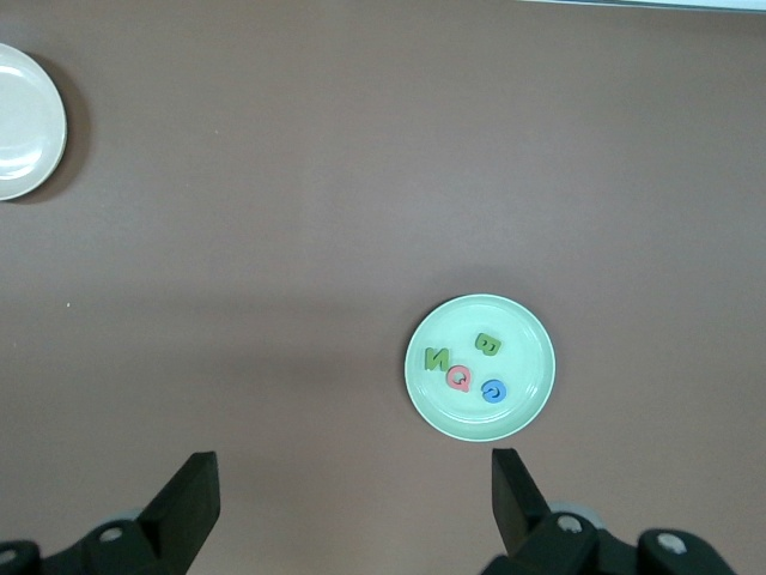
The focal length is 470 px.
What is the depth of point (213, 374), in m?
0.635
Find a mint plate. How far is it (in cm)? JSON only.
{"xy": [526, 413], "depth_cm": 61.9}
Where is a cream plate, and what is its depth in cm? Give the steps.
Pixel: (24, 121)
Edges: (34, 60), (34, 189)
Apparent size = 189 - 60 = 129 px
Real size ~ 16.0 cm
Distance from the camera = focal length * real size / apparent size = 470 * 16.0 / 129 = 58.3 cm
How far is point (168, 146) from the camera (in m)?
0.610
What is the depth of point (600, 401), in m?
0.633
